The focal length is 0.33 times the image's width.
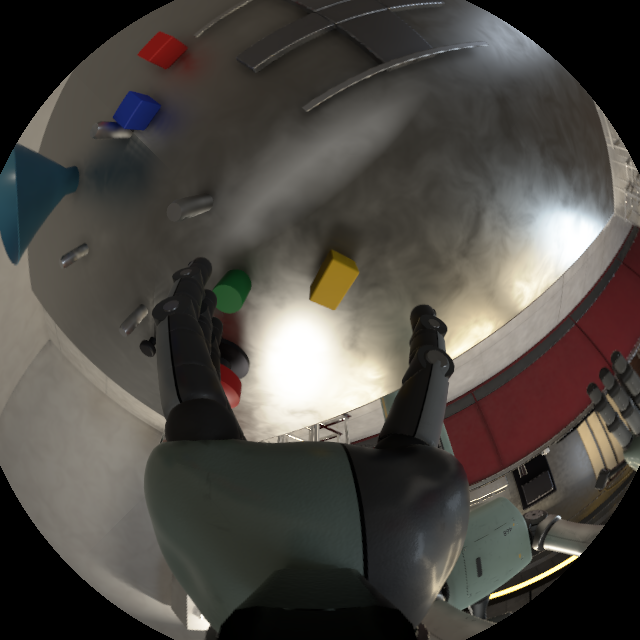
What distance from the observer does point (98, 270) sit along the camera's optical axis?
0.198m

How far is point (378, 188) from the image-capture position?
16.9 centimetres

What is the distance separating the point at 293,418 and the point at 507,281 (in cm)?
47.0

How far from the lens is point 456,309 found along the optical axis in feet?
0.830

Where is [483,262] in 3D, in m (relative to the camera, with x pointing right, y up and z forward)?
(0.210, 0.074, 0.209)

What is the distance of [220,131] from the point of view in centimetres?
12.7

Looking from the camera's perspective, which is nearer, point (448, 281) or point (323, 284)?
point (323, 284)

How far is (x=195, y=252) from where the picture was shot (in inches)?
7.98

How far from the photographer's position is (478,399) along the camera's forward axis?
5.566ft

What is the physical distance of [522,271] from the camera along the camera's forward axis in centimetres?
21.0

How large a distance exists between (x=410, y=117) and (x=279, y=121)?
12.2cm

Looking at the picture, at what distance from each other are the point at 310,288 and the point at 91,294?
40.7 centimetres

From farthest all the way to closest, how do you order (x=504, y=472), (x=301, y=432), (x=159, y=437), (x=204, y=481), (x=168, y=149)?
(x=159, y=437) → (x=301, y=432) → (x=504, y=472) → (x=168, y=149) → (x=204, y=481)

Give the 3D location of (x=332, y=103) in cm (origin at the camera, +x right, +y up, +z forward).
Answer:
(1.1, 19.3, 11.8)

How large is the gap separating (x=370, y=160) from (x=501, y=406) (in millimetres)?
2453

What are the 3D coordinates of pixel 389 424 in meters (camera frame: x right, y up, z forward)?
(0.025, -0.038, 0.067)

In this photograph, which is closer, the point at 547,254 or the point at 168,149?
the point at 168,149

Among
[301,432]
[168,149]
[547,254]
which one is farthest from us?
[301,432]

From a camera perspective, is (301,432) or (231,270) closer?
(231,270)

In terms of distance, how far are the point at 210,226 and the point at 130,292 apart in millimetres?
184

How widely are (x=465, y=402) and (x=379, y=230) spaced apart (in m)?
2.405

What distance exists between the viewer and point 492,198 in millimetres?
159

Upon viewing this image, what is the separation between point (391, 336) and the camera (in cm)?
27.9
